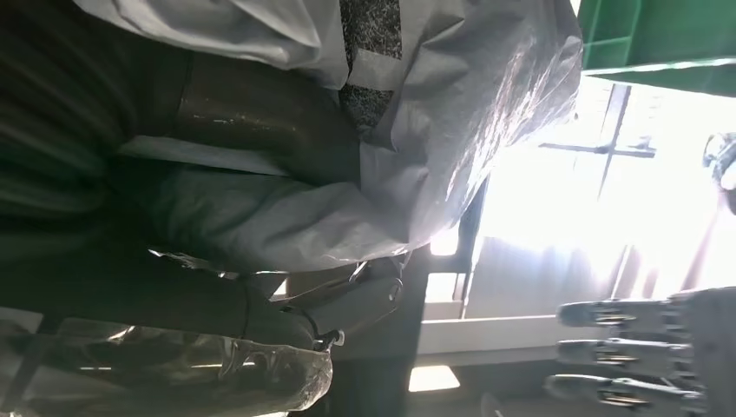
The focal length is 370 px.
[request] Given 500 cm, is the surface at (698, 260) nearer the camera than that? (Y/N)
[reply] Y
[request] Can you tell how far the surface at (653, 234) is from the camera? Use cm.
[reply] 289.2
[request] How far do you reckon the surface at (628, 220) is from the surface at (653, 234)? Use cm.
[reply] 28.0
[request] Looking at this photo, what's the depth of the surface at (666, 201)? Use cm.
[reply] 281.8
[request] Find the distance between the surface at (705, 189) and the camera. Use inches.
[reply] 105.6
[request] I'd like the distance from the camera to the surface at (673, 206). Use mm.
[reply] 2806
